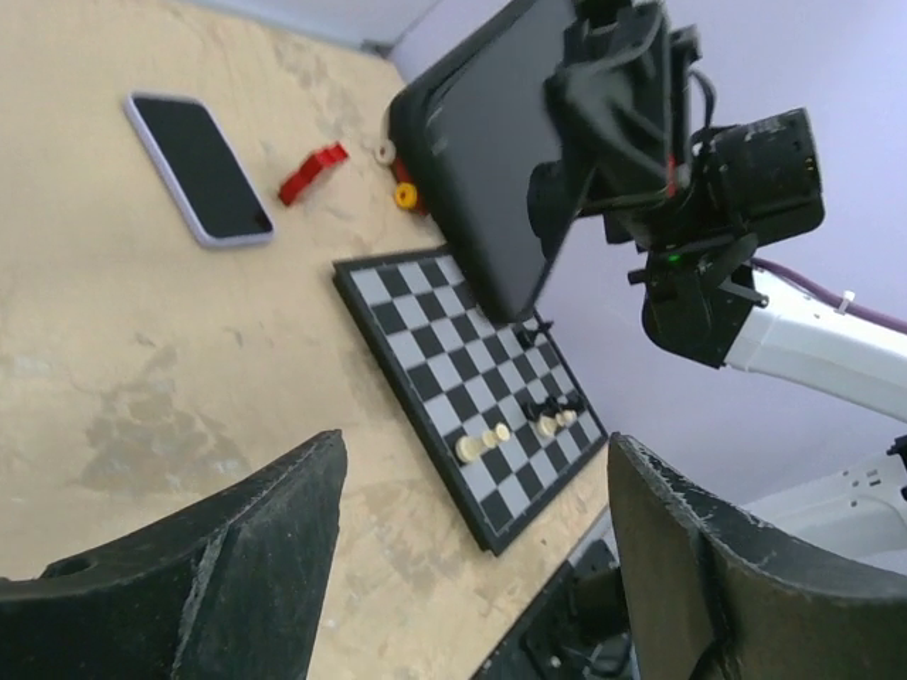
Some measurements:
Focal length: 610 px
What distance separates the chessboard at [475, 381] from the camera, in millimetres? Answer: 658 millimetres.
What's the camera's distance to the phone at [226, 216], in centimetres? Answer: 51.6 centimetres.
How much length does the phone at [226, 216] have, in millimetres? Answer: 155 millimetres.
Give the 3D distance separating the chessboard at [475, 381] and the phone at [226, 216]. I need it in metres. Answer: 0.291 metres.
